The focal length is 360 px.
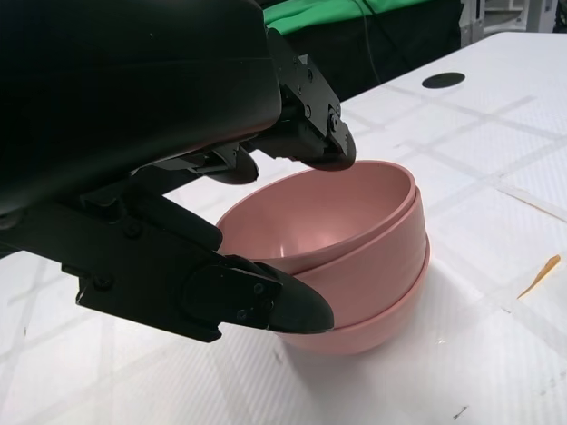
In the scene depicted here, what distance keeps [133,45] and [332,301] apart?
5.43 inches

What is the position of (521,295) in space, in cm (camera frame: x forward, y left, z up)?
(22.1, -14.9, -5.2)

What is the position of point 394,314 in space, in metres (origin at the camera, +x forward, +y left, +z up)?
(0.186, -0.058, -0.053)

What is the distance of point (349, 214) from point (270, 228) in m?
0.057

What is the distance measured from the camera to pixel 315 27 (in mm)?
728

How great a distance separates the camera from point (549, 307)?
0.210 meters

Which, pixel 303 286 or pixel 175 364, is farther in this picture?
pixel 175 364

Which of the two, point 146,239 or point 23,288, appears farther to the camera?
point 23,288

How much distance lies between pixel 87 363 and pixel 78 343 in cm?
2.9

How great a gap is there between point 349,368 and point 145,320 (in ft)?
0.526

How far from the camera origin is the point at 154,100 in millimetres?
66

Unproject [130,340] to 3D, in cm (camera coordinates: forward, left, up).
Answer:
(28.9, 12.3, -10.4)

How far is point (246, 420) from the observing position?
211mm

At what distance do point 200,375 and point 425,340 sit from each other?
150 mm

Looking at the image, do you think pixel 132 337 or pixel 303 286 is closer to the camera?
pixel 303 286

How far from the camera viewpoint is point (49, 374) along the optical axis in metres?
0.285

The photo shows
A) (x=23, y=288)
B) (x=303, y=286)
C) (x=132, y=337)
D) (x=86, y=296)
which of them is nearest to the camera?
(x=86, y=296)

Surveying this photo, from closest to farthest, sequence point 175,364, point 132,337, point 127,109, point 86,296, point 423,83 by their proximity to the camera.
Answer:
point 127,109 < point 86,296 < point 175,364 < point 132,337 < point 423,83

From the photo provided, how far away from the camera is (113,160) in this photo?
63mm

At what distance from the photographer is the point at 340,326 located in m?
0.180

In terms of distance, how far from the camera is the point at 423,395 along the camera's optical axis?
19.3 cm

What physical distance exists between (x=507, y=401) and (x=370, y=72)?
757 millimetres

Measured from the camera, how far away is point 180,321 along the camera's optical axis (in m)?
0.098
